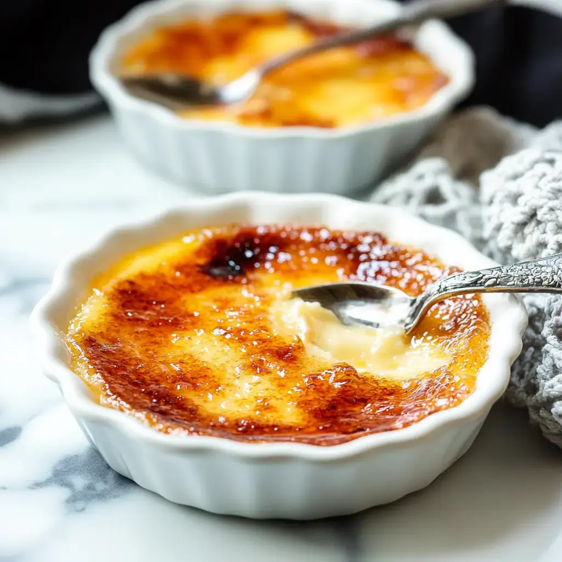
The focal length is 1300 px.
How far off is the ramekin rim at (270, 448) from whoever took this picture in inches? 12.3 inches
How far off is the surface at (208, 377) from whoever took this picture in inches? 13.6 inches
How far off is the white ramekin at (274, 462) from whoever took this picture in inches? 12.3 inches
How far off is the surface at (200, 258) from whoever took this picture in inches? 15.6 inches
How far off is the surface at (162, 383) from whoever took this picture in inches? 13.5 inches
How far off is the surface at (170, 466) from whoever took this picture in inches? 12.7 inches
Using depth, how far is the surface at (200, 258) from the white ramekin at (274, 462) in inches? 4.0 inches
